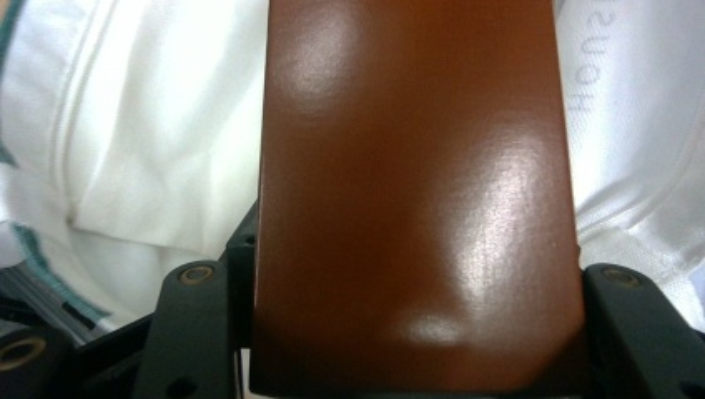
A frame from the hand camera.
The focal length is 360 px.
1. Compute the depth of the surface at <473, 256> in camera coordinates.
70 mm
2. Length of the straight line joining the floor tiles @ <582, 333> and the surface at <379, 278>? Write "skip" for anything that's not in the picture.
skip
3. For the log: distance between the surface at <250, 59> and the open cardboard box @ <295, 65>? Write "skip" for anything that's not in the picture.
skip
